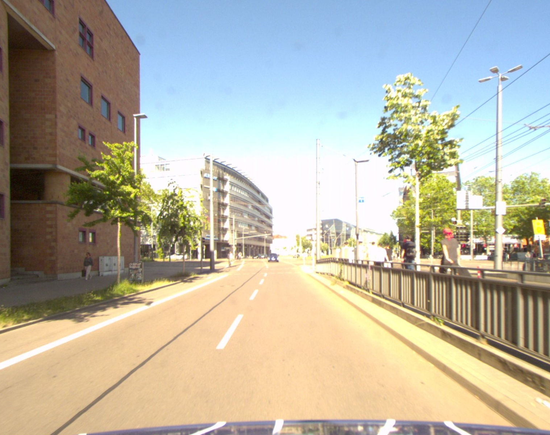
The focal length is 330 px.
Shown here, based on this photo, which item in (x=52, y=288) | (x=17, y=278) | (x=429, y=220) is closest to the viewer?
(x=52, y=288)

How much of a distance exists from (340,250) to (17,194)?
2536 cm

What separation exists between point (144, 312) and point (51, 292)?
708cm

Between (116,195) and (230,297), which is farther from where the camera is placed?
(116,195)

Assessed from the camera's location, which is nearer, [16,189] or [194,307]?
[194,307]

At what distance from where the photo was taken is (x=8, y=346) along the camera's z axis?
6.38 metres

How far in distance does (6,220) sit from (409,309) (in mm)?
17857

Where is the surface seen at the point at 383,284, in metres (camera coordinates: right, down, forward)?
(2.77, 1.71, 8.14)

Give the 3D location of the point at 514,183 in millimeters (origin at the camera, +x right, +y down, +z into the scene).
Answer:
(56561, -7670, 77845)

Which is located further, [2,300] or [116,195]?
[116,195]

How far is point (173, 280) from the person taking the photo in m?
21.8

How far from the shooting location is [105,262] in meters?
23.1

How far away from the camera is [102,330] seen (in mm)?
7533

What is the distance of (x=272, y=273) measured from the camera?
26.1 meters

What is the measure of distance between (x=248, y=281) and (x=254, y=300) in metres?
7.86

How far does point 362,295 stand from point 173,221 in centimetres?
1765

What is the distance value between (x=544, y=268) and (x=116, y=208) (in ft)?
78.0

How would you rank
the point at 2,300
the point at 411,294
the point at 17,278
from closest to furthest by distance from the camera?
the point at 411,294
the point at 2,300
the point at 17,278

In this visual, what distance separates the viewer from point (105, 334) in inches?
278

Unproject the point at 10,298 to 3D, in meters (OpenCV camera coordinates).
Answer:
(-9.89, 3.07, 12.24)

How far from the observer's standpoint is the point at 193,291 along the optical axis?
15189mm

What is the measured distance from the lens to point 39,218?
1883 cm

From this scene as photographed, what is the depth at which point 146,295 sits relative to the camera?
14.5 metres
